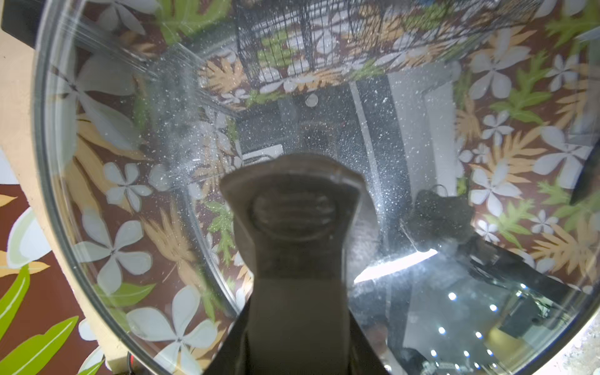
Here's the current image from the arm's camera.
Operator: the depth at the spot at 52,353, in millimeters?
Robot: 274
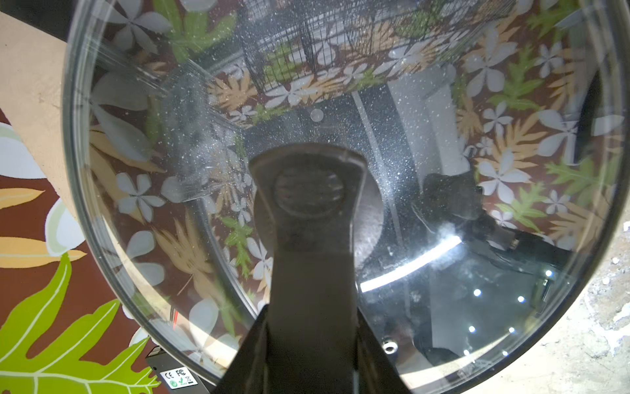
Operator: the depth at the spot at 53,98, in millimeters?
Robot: 223
